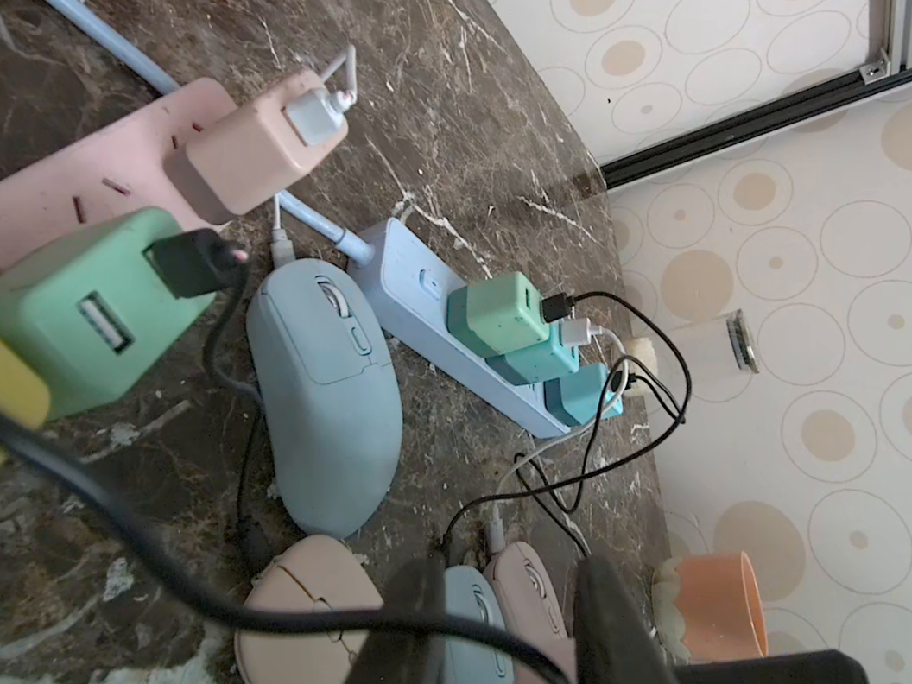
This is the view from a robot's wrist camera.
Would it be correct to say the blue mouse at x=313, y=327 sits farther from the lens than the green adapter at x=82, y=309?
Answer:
Yes
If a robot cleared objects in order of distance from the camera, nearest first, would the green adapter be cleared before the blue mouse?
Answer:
Yes
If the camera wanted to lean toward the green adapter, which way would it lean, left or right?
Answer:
Left
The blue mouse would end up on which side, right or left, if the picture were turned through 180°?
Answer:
Right
